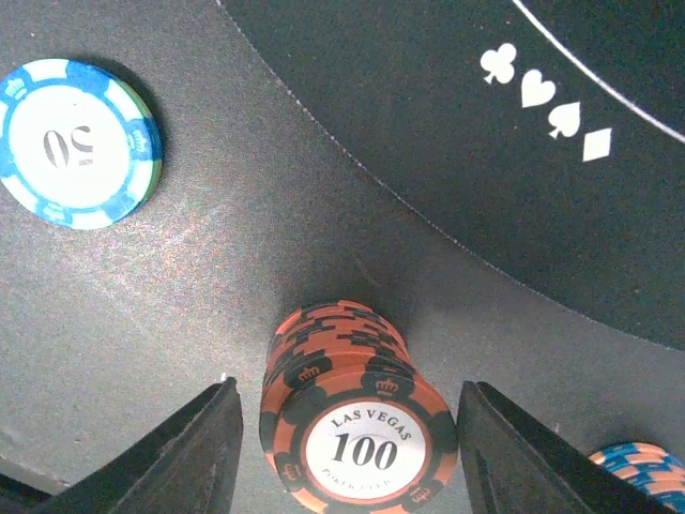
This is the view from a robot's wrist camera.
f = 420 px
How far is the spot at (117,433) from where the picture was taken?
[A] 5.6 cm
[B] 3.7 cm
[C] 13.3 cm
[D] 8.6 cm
C
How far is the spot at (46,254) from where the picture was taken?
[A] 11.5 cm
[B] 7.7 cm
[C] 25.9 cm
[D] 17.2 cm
A
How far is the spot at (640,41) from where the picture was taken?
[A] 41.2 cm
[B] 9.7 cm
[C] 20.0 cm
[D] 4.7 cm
B
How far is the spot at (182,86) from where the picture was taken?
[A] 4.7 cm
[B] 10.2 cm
B
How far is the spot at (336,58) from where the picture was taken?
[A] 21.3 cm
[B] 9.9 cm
B
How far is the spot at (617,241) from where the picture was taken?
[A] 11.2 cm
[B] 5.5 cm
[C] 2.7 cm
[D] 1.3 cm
A
